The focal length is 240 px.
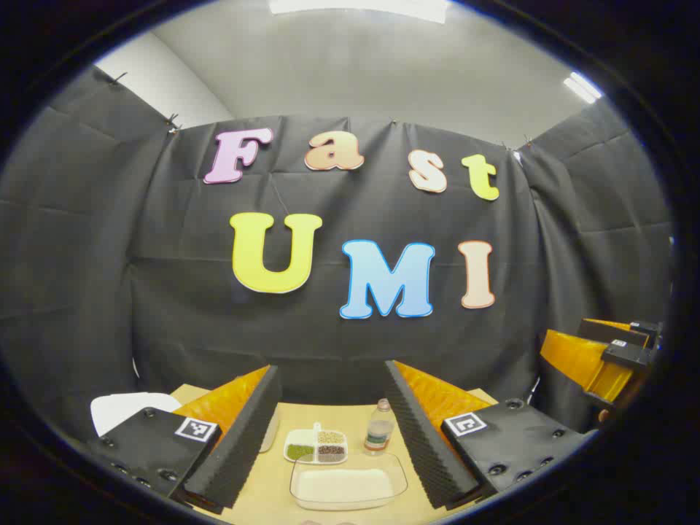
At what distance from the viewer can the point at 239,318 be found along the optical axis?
795 mm

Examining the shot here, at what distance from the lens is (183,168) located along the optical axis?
32.78 inches

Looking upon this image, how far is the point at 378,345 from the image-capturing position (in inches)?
32.70

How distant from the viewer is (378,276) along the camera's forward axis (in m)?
0.85

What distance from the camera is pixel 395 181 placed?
902 mm

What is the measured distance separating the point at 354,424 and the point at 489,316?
2.133 feet

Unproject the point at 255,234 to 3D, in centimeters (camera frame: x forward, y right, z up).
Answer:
(84.0, -36.3, 12.5)

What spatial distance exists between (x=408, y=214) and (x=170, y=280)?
3.395ft

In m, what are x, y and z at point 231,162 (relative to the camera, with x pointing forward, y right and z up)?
(0.880, -0.534, 0.533)

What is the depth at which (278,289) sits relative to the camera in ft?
2.73

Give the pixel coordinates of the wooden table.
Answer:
(276,484)

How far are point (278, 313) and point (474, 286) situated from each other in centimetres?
75.5

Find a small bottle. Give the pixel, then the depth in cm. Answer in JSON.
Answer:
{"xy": [378, 429], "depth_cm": 41.9}

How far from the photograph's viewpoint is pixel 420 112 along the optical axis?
1719 millimetres

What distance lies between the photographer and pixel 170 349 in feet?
2.37

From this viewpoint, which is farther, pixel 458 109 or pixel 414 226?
pixel 458 109

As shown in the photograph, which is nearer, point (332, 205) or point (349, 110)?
point (332, 205)

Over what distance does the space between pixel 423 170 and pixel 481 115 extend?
4.857ft
